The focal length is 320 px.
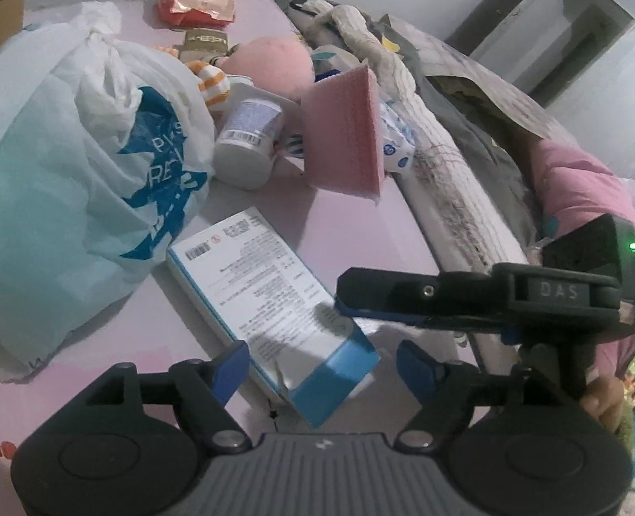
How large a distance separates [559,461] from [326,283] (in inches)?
7.03

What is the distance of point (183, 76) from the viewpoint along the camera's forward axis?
6.10 inches

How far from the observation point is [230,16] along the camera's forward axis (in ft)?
1.132

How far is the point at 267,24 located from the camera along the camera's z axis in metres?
0.410

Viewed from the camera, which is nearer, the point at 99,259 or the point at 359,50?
the point at 99,259

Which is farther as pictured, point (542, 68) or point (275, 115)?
point (542, 68)

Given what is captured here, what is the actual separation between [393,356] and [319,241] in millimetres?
96

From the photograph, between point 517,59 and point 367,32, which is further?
point 517,59

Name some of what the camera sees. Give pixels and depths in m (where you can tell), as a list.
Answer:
- red packet [196, 0]
- pink round plush [273, 62]: 0.238 m
- white tub [247, 139]: 0.192 m

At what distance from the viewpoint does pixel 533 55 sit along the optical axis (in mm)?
1891

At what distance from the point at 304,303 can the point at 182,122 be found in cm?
12.2

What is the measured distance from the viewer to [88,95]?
0.088 meters

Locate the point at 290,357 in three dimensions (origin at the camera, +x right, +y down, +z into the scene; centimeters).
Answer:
(-1.4, 5.1, 15.6)

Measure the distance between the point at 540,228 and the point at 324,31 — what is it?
47.1cm

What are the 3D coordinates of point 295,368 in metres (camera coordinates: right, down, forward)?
(-0.011, 0.056, 0.154)

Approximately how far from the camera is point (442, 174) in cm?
31.4

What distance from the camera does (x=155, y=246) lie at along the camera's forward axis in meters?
0.135

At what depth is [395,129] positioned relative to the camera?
282mm
